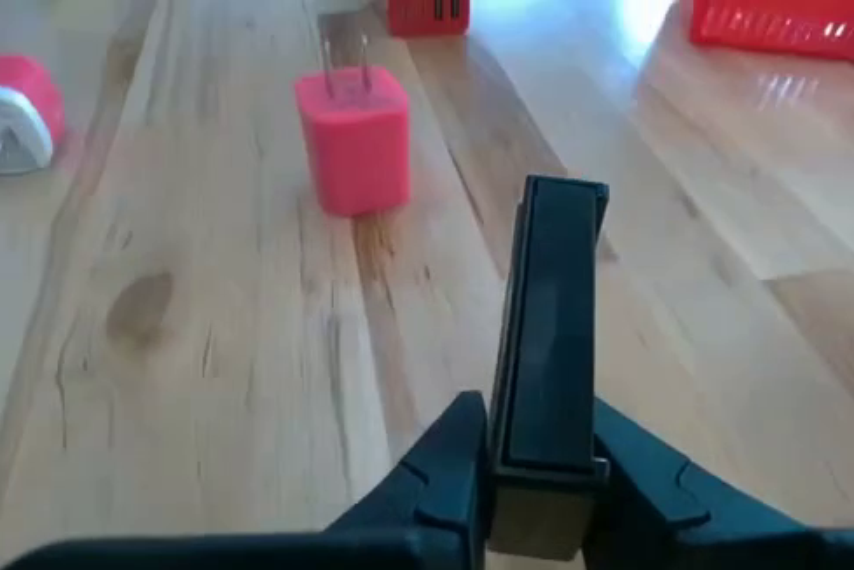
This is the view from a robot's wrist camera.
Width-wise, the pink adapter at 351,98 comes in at 3.3 cm.
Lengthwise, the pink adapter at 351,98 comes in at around 4.8 cm.
